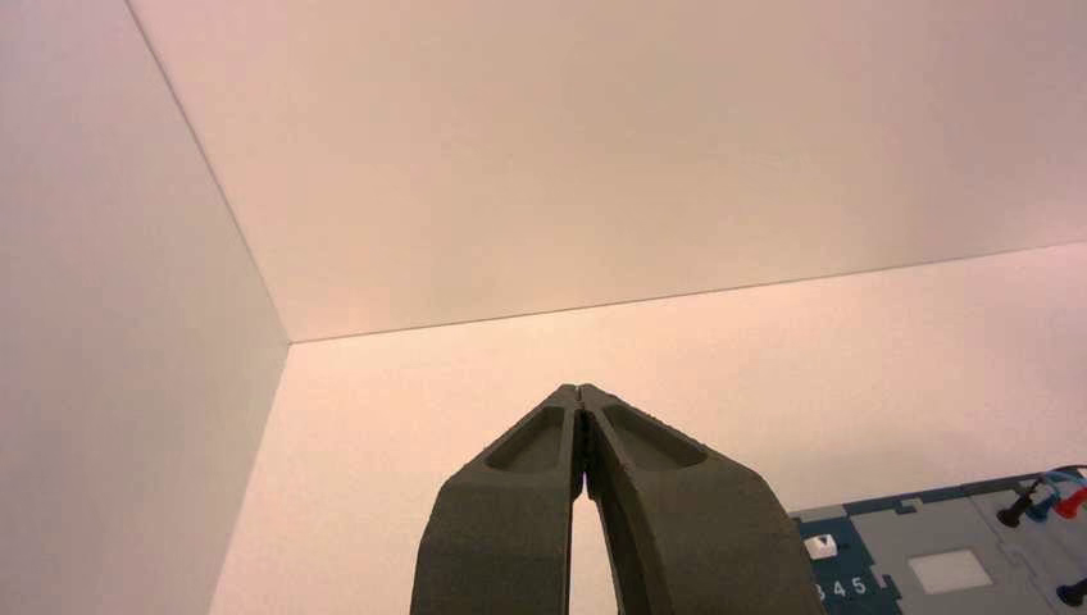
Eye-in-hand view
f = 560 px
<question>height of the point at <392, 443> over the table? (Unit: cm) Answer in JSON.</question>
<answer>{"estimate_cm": 0.0}</answer>
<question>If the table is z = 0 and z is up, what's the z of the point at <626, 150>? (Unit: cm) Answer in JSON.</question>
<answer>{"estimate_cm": 21.3}</answer>
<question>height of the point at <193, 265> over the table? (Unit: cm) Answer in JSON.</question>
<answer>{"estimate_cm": 19.7}</answer>
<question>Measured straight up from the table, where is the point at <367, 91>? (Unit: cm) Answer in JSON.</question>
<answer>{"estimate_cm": 30.3}</answer>
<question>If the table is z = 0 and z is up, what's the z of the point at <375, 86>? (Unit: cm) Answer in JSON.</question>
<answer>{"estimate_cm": 30.6}</answer>
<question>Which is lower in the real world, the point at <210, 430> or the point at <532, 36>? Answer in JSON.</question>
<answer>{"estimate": "point at <210, 430>"}</answer>
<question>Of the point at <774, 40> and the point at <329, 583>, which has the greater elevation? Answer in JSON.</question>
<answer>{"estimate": "point at <774, 40>"}</answer>
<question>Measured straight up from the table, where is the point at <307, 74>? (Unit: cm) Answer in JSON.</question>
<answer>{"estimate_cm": 32.4}</answer>
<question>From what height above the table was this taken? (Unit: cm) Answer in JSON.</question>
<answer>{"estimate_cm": 50.3}</answer>
